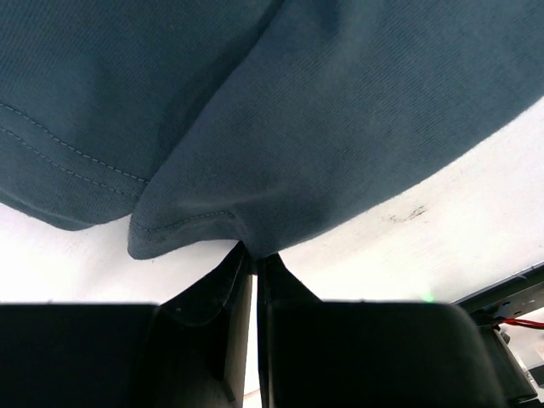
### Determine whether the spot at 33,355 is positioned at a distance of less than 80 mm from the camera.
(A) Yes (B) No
(A)

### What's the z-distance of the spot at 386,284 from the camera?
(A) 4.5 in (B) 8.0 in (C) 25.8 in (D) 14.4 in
(B)

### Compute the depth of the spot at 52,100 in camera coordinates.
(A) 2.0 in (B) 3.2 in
(B)

